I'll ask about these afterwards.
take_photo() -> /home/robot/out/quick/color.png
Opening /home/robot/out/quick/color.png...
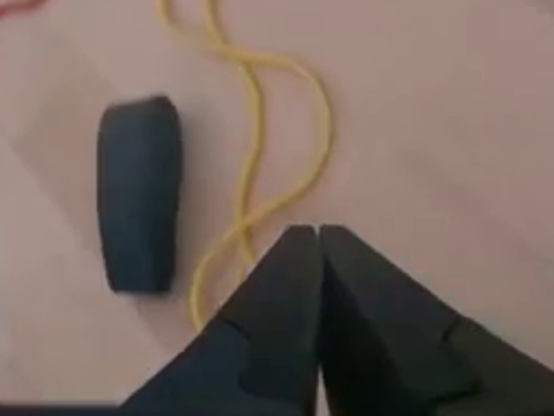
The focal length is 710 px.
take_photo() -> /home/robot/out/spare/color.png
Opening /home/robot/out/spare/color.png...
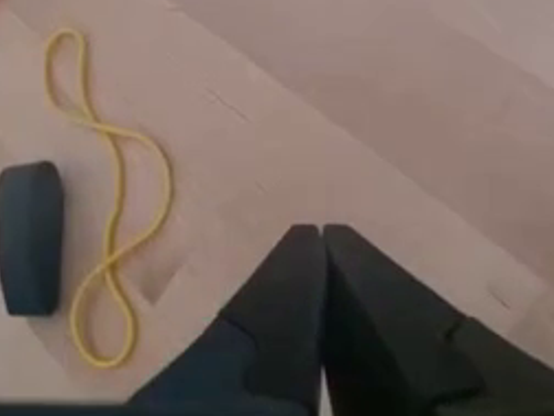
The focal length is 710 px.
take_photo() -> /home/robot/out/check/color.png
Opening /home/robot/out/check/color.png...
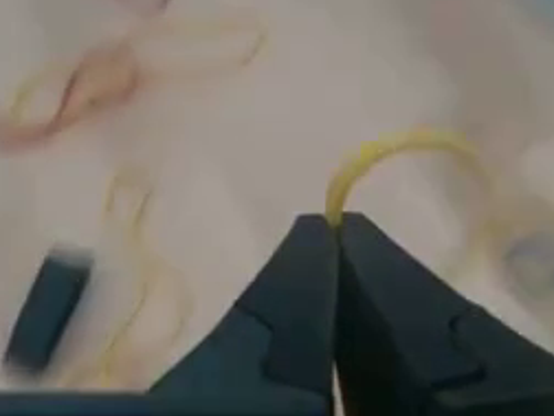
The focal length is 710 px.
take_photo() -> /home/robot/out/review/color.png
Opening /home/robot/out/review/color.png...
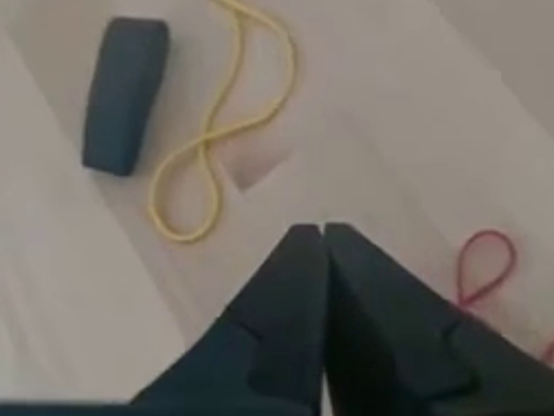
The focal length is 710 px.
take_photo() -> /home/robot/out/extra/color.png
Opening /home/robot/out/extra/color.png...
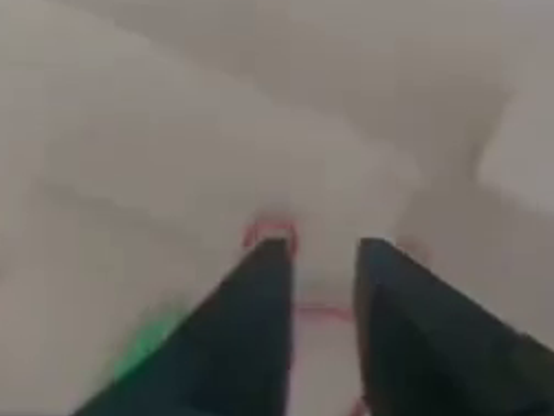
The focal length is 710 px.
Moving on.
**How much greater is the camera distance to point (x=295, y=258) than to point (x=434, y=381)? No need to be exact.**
13 centimetres

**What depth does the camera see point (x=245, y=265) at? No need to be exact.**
9 centimetres

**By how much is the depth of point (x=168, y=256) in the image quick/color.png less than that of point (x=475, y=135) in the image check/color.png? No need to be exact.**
17 centimetres

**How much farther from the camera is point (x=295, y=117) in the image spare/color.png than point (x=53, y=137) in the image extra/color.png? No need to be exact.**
5 centimetres

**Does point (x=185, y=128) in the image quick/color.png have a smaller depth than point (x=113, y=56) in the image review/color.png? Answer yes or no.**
yes

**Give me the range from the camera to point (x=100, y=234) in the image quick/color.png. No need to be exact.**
22 centimetres

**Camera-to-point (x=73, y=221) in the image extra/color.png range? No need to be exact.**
20 centimetres

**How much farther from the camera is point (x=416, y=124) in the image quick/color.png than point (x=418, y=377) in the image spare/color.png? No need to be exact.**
12 centimetres

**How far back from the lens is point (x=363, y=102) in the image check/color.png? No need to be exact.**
41 centimetres

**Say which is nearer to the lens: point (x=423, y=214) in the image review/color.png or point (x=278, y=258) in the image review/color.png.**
point (x=278, y=258) in the image review/color.png

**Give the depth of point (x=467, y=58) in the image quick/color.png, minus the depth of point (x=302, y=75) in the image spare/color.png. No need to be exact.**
-7 centimetres

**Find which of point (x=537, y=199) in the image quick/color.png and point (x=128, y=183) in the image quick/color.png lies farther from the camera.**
point (x=128, y=183) in the image quick/color.png

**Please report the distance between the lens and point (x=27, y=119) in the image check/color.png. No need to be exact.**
41 centimetres

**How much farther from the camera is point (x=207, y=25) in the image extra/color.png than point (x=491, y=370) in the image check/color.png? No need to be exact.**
12 centimetres

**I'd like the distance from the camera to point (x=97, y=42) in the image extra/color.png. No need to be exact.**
19 centimetres

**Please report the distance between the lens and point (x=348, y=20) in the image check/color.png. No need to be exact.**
43 centimetres

